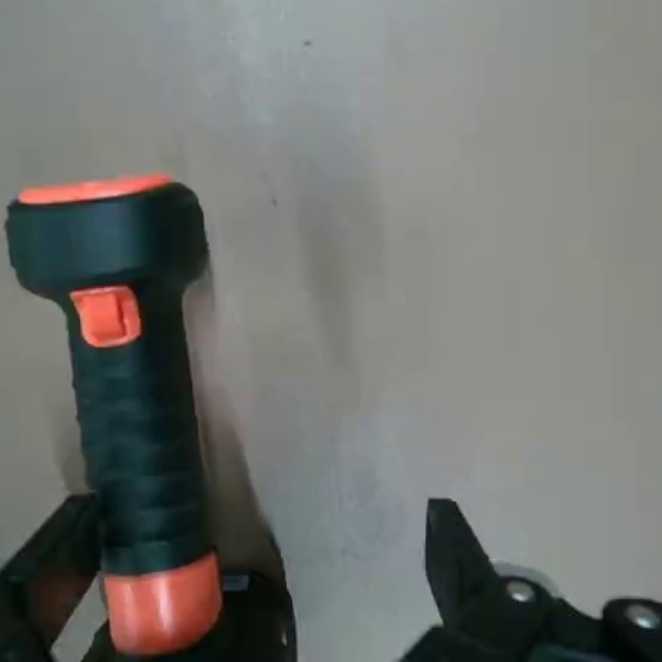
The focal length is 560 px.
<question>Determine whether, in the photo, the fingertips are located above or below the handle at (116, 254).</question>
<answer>below</answer>
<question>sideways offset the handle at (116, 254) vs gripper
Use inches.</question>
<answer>1.6 left</answer>
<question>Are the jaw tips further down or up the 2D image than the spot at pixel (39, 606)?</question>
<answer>up</answer>
